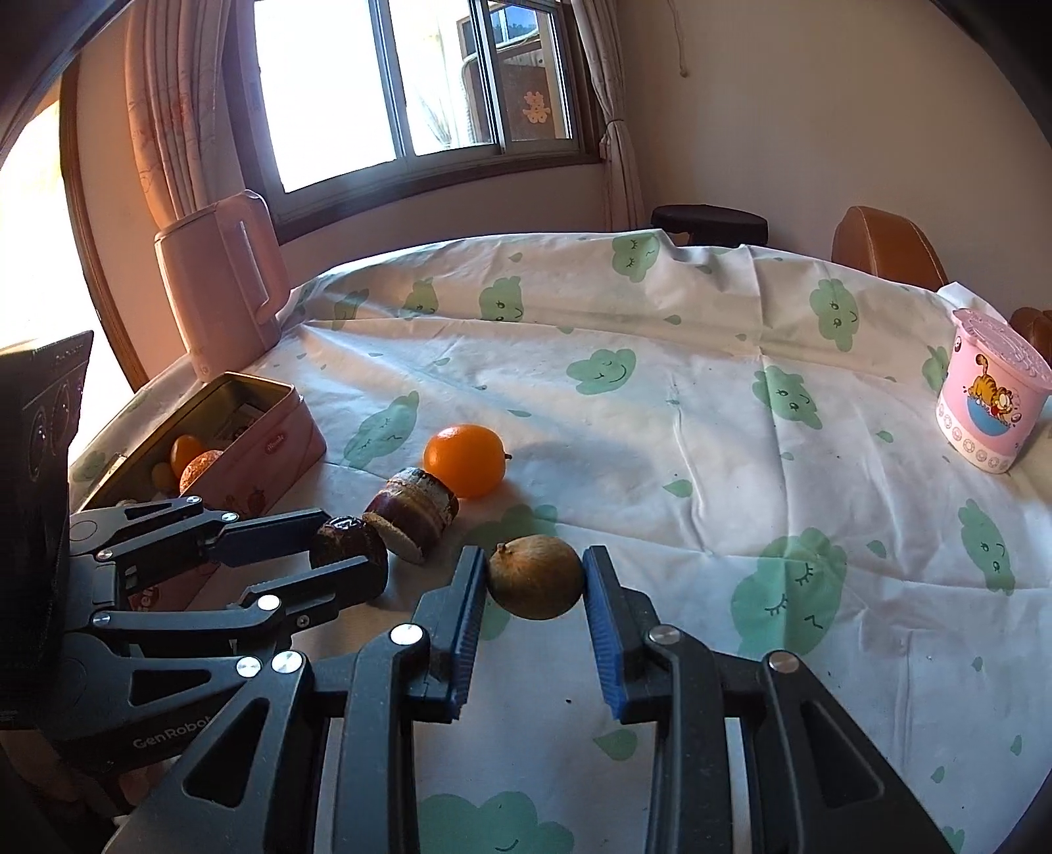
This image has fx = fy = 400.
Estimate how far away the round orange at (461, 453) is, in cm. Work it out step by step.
True size ≈ 3.7 cm
Edges: (437, 433), (499, 484)
Size in pixels = sqrt((499 - 437)^2 + (484 - 433)^2) = 80 px
Distance = focal length * true size / size in pixels = 400 * 3.7 / 80 = 18.5 cm
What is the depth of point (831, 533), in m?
0.139
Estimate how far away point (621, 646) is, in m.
0.074
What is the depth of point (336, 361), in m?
0.331
